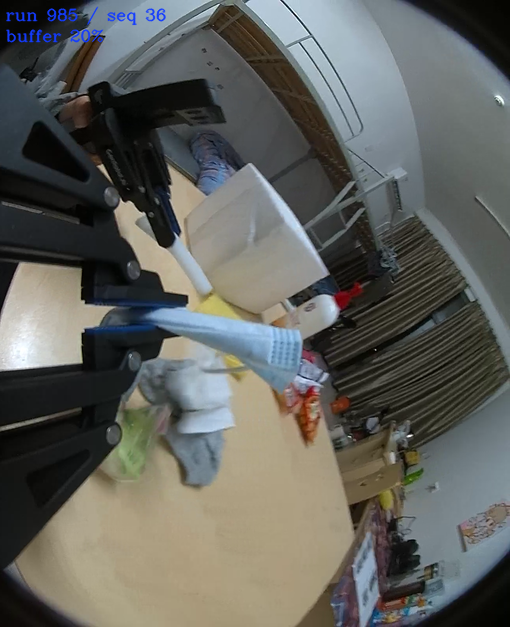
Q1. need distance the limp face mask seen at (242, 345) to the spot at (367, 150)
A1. About 3.39 meters.

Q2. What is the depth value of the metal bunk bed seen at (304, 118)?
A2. Roughly 1.54 meters from the viewpoint.

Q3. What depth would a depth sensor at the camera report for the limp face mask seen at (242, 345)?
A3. It's roughly 0.09 meters from the lens.

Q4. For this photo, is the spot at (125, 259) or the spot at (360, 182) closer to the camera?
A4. Going with the spot at (125, 259).

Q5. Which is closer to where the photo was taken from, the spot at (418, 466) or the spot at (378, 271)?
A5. I'd say the spot at (418, 466).

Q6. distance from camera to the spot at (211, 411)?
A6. Maybe 0.20 meters.

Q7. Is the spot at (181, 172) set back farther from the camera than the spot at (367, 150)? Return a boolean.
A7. False

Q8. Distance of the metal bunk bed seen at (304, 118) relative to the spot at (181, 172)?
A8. It comes to 1.26 meters.

